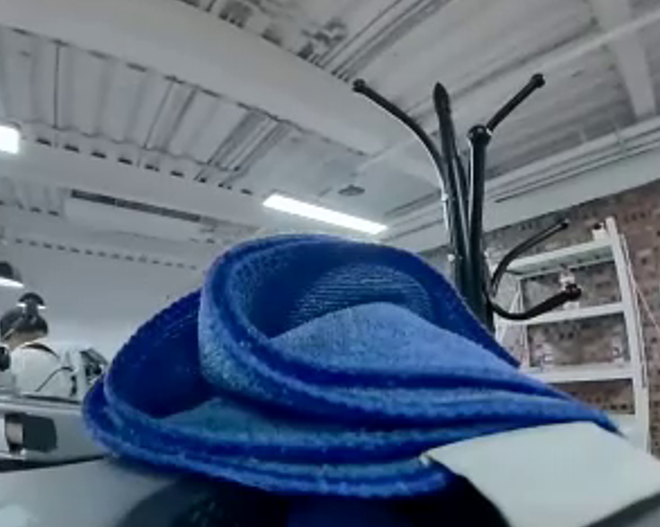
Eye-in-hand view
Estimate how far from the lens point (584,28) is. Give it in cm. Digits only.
135.5

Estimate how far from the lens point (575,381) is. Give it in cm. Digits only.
212.2

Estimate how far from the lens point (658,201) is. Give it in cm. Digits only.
179.1

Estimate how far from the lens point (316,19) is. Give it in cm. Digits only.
151.4

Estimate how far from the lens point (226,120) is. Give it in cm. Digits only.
231.3

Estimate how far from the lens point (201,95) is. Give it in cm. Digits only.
203.8

